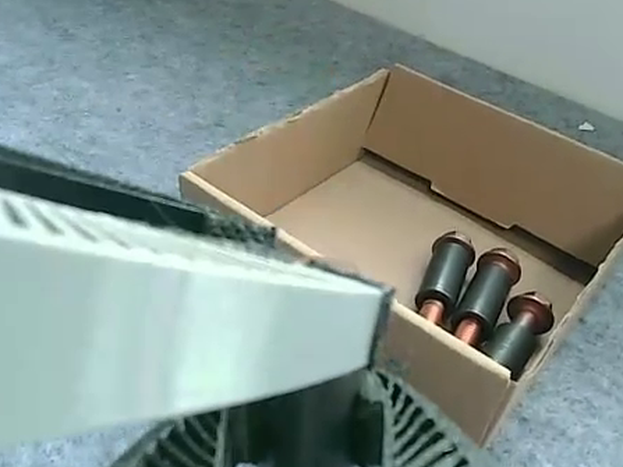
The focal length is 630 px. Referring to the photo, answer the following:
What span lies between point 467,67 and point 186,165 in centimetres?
24.4

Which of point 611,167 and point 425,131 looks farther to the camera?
point 425,131

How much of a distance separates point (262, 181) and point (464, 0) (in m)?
0.270

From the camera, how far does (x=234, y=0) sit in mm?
549

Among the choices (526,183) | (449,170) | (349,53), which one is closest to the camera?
(526,183)

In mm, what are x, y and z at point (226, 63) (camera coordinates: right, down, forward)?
(-60, -121, 458)

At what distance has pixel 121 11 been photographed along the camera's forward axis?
51.3cm

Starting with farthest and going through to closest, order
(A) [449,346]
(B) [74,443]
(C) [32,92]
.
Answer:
1. (C) [32,92]
2. (B) [74,443]
3. (A) [449,346]

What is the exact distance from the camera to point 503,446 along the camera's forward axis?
229 millimetres

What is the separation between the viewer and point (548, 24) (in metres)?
0.444

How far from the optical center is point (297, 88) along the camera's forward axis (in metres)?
0.437

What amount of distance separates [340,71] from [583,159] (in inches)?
8.43

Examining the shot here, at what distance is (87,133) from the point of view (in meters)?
0.374

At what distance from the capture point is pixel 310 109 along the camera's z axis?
0.311 metres

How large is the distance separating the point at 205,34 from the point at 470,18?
0.662 feet

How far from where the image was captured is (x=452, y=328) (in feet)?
0.863

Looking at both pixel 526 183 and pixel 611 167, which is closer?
pixel 611 167

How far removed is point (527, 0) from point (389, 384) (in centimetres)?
40.7

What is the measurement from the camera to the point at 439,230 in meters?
0.321

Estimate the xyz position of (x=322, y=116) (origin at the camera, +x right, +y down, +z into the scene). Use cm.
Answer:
(0.6, -5.9, 32.0)

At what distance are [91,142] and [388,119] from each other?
168 mm

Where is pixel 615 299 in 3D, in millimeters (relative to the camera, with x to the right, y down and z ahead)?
(146, 31, 295)

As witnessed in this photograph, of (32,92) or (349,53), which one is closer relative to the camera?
(32,92)
